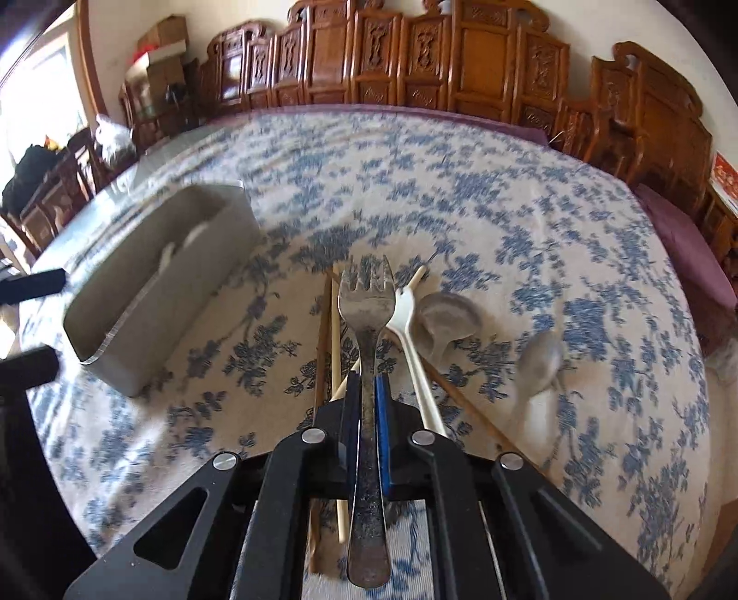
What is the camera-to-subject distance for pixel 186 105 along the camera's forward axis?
3.901 ft

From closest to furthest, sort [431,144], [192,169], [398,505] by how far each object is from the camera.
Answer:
[398,505], [431,144], [192,169]

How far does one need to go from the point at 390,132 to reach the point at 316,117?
23.5 cm

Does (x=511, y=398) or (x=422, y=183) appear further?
(x=422, y=183)

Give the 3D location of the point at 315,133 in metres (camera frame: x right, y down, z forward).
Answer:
(-0.098, -0.336, 0.456)

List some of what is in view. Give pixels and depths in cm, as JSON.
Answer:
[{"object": "metal fork", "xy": [366, 323], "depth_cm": 14.1}]

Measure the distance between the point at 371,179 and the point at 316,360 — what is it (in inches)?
9.34

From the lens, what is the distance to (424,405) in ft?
0.482

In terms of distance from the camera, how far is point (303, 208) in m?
0.285

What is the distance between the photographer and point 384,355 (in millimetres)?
177

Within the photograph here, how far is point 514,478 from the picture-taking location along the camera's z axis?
57 mm

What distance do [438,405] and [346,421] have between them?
85 millimetres

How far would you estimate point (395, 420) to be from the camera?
0.294ft

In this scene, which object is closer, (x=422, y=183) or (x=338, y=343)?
(x=338, y=343)

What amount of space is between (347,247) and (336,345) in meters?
0.098

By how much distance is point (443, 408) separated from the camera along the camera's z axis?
154mm

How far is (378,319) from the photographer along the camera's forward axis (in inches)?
5.59

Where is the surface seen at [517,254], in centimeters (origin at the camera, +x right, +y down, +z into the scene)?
(13.5, -5.2, 22.8)
